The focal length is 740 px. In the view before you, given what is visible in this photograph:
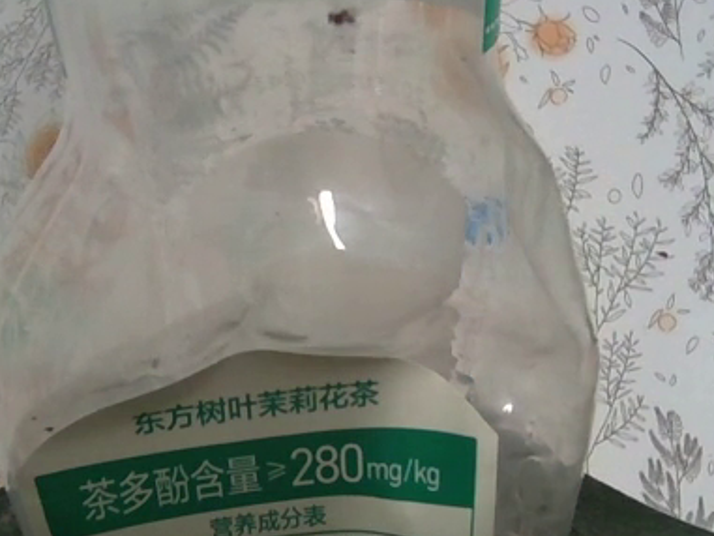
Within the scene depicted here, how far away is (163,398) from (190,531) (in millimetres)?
13

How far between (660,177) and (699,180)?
0.02m

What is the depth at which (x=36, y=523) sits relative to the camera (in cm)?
6.9

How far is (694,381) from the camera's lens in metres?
0.33

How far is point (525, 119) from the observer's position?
36.7 cm

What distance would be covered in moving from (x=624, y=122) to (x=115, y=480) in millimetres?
338

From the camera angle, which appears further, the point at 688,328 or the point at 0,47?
the point at 0,47

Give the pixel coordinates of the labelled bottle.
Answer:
[280, 330]

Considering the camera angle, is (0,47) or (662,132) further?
(0,47)

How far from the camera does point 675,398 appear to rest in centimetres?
33.4

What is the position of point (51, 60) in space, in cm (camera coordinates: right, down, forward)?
(-18.1, -12.2, 42.9)

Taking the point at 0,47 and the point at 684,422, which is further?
the point at 0,47

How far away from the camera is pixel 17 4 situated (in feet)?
1.44

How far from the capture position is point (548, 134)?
36.4 centimetres

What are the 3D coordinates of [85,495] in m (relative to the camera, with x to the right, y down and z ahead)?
(-0.026, 0.022, 0.067)

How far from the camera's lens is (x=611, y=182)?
35.4 cm

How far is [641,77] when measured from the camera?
1.179ft

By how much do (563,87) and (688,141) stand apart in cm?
6.3
